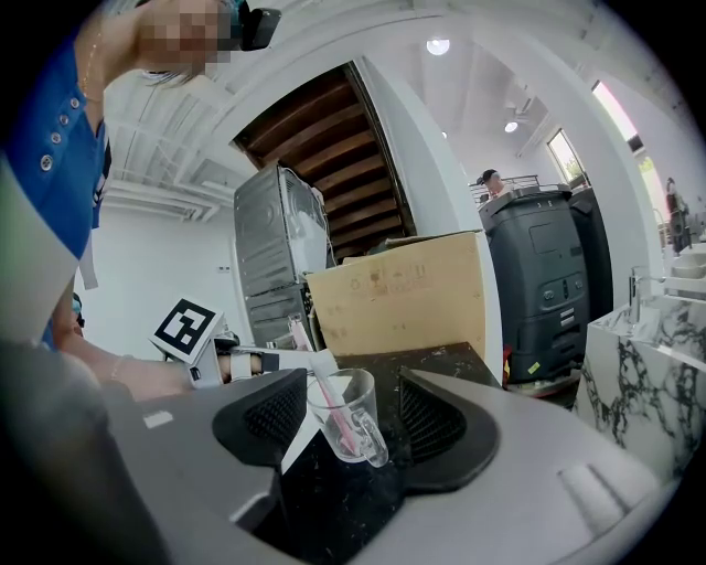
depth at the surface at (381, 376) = 0.363 m
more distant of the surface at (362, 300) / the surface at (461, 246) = the surface at (362, 300)
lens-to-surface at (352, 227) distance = 2.539 m
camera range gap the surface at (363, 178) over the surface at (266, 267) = 0.832 m
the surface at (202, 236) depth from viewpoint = 1.984 m
